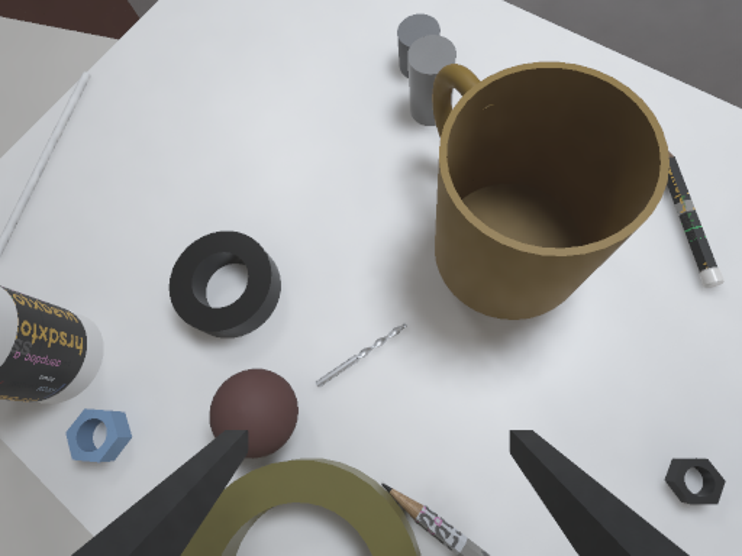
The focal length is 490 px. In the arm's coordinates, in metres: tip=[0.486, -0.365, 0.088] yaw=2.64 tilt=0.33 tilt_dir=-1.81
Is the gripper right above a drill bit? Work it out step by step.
Drill bit: at (357, 356)
Where the gripper would land: (395, 439)
Gap right in the image ≈ -0.020 m
Gap up in the image ≈ 0.043 m
Image right, in the arm's axes = (cos(yaw), sin(yaw)) = (cos(2.64), sin(2.64)) = (-0.877, 0.481)
Image up, in the arm's axes = (-sin(yaw), cos(yaw)) = (-0.481, -0.877)
Move = gap right · image right + gap up · image up = -0.020 · (-0.877, 0.481) + 0.043 · (-0.481, -0.877) = (-0.003, -0.047) m
Goal = tip + move = (0.486, -0.365) + (-0.003, -0.047) = (0.483, -0.412) m
Length of the move = √((-0.003)² + (-0.047)²) = 0.047 m
Lined up (within 0.02 m)? 0.047 ≥ 0.02, so no
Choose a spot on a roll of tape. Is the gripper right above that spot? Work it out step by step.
Roll of tape: at (200, 274)
Where the gripper would land: (395, 439)
Gap right in the image ≈ -0.109 m
Gap up in the image ≈ 0.090 m
Image right, in the arm's axes = (cos(yaw), sin(yaw)) = (cos(2.64), sin(2.64)) = (-0.877, 0.481)
Image up, in the arm's axes = (-sin(yaw), cos(yaw)) = (-0.481, -0.877)
Move = gap right · image right + gap up · image up = -0.109 · (-0.877, 0.481) + 0.090 · (-0.481, -0.877) = (0.052, -0.131) m
Goal = tip + move = (0.486, -0.365) + (0.052, -0.131) = (0.538, -0.496) m
Length of the move = √(0.052² + (-0.131)²) = 0.141 m
Lined up (within 0.02 m)? 0.141 ≥ 0.02, so no
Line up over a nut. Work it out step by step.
Nut: at (707, 475)
Where the gripper would land: (395, 439)
Gap right in the image ≈ 0.144 m
Gap up in the image ≈ -0.016 m
Image right, in the arm's axes = (cos(yaw), sin(yaw)) = (cos(2.64), sin(2.64)) = (-0.877, 0.481)
Image up, in the arm's axes = (-sin(yaw), cos(yaw)) = (-0.481, -0.877)
Move = gap right · image right + gap up · image up = 0.144 · (-0.877, 0.481) + (-0.016) · (-0.481, -0.877) = (-0.119, 0.083) m
Goal = tip + move = (0.486, -0.365) + (-0.119, 0.083) = (0.367, -0.282) m
Length of the move = √((-0.119)² + 0.083²) = 0.145 m
Lined up already (within 0.02 m)? 0.145 ≥ 0.02, so no
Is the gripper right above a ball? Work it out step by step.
Ball: at (255, 410)
Where the gripper would land: (395, 439)
Gap right in the image ≈ -0.061 m
Gap up in the image ≈ 0.013 m
Image right, in the arm's axes = (cos(yaw), sin(yaw)) = (cos(2.64), sin(2.64)) = (-0.877, 0.481)
Image up, in the arm's axes = (-sin(yaw), cos(yaw)) = (-0.481, -0.877)
Move = gap right · image right + gap up · image up = -0.061 · (-0.877, 0.481) + 0.013 · (-0.481, -0.877) = (0.047, -0.041) m
Goal = tip + move = (0.486, -0.365) + (0.047, -0.041) = (0.533, -0.406) m
Length of the move = √(0.047² + (-0.041)²) = 0.062 m
Lined up (within 0.02 m)? 0.062 ≥ 0.02, so no
